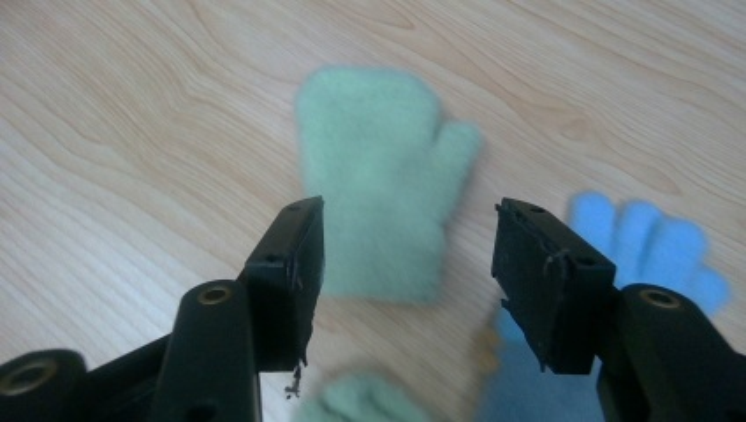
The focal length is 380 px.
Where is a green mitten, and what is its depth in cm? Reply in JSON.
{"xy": [379, 176], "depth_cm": 16.9}
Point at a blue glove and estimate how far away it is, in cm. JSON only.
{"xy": [653, 247], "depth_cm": 16.9}
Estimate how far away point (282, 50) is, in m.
0.214
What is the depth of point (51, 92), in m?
0.208
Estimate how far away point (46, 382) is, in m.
0.051
